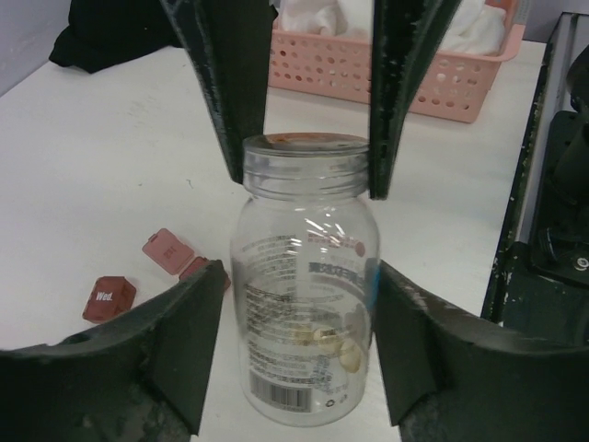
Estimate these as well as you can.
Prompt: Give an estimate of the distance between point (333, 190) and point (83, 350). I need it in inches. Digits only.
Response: 2.6

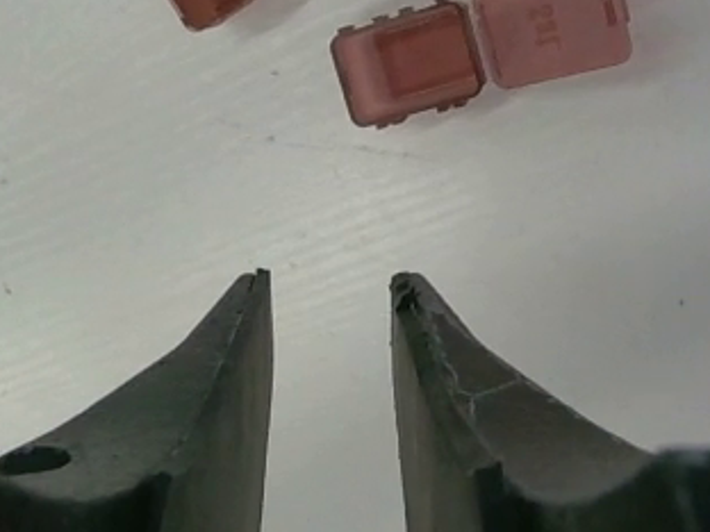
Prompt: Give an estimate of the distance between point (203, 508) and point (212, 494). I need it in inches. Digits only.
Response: 0.2

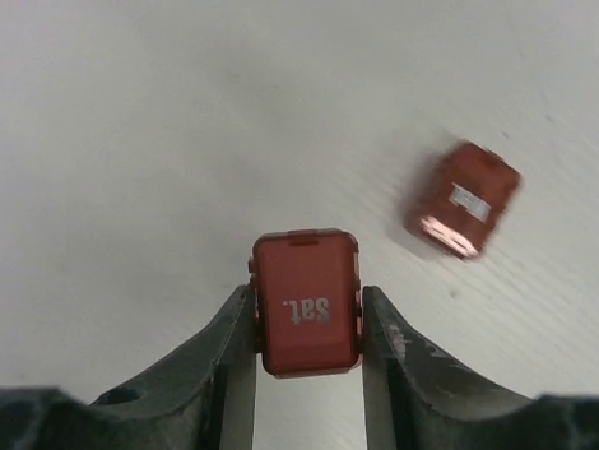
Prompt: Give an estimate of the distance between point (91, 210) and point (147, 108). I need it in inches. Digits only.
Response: 1.8

